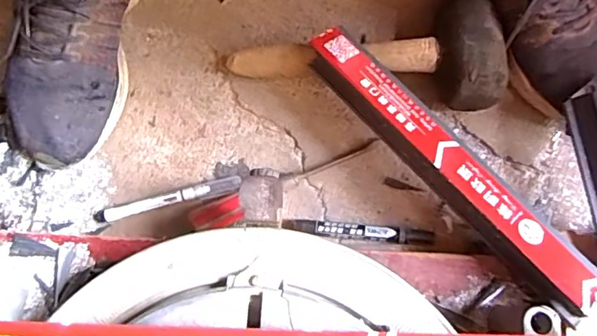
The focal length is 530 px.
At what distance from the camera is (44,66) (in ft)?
1.589

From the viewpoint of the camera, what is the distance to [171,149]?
520 mm

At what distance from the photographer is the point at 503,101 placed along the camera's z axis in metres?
0.538

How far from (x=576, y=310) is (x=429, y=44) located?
10.43 inches

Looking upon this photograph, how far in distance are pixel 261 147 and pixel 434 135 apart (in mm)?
165

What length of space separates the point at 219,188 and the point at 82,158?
0.134 m

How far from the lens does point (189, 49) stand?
553 millimetres

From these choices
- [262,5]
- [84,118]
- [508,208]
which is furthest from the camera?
[262,5]

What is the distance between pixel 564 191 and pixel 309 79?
0.889 feet

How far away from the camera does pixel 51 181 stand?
506 mm

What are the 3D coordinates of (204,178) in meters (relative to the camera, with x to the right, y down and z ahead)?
(-0.090, 0.010, 0.510)

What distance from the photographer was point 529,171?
50.9 centimetres

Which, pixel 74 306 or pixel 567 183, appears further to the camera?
pixel 567 183

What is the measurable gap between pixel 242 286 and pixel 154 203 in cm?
15.6

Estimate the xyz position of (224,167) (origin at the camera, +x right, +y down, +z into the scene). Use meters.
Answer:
(-0.072, 0.000, 0.515)

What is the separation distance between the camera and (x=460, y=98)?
48.5 centimetres

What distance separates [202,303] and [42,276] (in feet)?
0.547

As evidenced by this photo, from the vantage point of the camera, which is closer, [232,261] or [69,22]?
[232,261]

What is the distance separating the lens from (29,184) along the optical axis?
0.505 meters

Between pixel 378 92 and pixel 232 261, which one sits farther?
pixel 378 92

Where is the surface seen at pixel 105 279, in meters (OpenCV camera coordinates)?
(-0.143, 0.083, 0.392)

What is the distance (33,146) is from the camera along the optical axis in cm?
48.7

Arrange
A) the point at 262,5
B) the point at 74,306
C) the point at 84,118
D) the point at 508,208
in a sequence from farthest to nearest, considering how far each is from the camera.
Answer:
the point at 262,5
the point at 84,118
the point at 508,208
the point at 74,306
